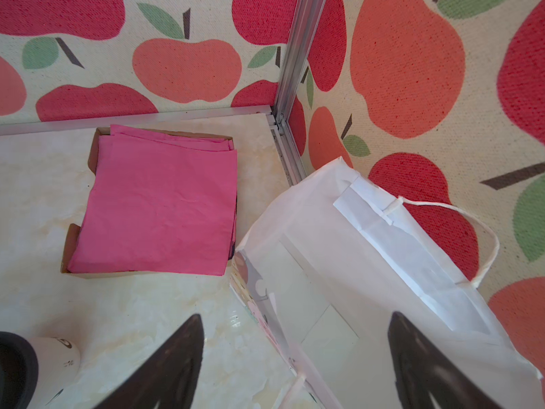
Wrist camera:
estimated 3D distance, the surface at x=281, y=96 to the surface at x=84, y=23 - 33.6cm.
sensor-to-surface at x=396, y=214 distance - 17.9cm.
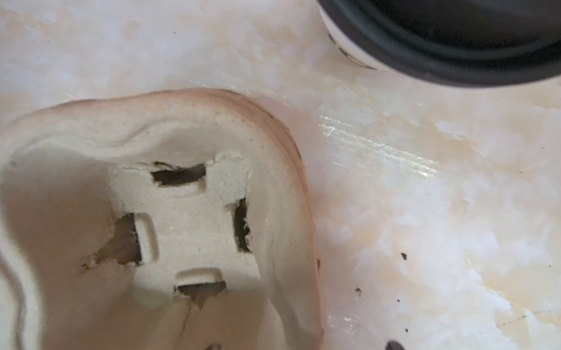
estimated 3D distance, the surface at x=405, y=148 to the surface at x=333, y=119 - 4.0cm.
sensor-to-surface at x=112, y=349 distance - 13.8cm.
